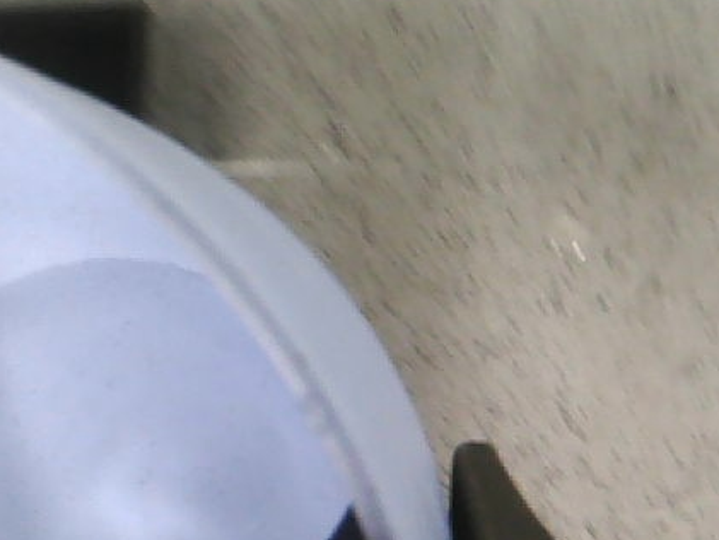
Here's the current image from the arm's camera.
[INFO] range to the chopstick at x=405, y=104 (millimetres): not found
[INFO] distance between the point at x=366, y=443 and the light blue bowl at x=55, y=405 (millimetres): 81
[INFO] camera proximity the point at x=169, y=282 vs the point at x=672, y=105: point at x=169, y=282
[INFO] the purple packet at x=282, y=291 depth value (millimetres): not in frame
